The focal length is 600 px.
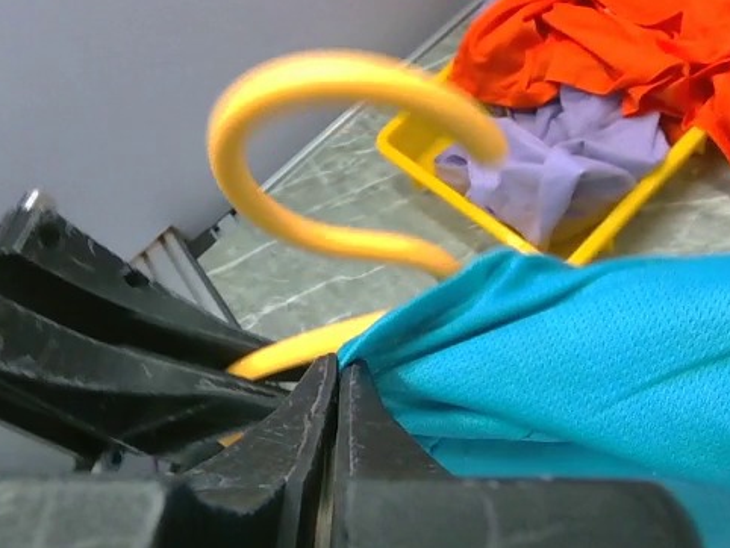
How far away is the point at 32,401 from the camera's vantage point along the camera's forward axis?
0.203 meters

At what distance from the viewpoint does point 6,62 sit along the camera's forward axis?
1.676 ft

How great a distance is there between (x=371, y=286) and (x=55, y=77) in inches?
13.94

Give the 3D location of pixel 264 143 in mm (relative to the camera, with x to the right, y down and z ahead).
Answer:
(-120, -156, 716)

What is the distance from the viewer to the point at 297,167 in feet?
2.354

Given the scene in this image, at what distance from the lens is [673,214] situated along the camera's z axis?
0.536 m

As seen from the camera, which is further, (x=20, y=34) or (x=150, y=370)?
(x=20, y=34)

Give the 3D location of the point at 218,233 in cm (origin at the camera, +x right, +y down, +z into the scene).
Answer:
(-17.7, -4.8, 72.2)

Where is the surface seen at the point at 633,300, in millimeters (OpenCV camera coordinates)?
(59, 6, 129)

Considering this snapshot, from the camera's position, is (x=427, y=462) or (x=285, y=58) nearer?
(x=427, y=462)

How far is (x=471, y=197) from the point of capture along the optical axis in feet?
1.767

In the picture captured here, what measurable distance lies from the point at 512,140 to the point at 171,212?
1.342 feet

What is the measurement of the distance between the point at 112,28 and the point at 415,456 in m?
0.572

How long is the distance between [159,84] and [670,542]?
2.117 feet

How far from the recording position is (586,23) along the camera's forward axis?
0.546m

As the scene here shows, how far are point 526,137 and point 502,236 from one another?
0.092m

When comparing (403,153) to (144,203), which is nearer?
(403,153)

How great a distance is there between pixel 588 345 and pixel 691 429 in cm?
2.6

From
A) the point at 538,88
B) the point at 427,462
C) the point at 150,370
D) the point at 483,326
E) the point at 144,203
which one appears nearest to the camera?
the point at 427,462

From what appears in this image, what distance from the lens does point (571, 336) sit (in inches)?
5.10

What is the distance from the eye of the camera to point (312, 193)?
694mm

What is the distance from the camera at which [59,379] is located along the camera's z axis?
0.638ft

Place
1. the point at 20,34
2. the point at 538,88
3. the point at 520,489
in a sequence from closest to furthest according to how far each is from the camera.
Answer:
1. the point at 520,489
2. the point at 20,34
3. the point at 538,88
